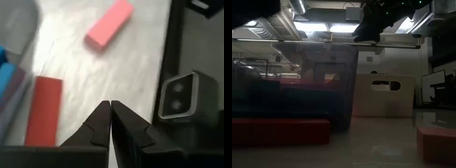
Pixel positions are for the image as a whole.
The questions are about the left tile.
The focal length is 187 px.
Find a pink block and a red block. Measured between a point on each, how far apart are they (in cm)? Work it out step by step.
Pink block: at (109, 23), depth ≈ 20.9 cm
Red block: at (43, 110), depth ≈ 16.2 cm
Offset across the image ≈ 10.9 cm
Depth offset = 20.9 - 16.2 = 4.7 cm
Distance = sqrt(offset across the image^2 + depth offset^2) = sqrt(10.9^2 + 4.7^2) = 11.9 cm
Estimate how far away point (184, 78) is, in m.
0.177
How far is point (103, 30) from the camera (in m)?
0.204
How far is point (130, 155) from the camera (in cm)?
6.6
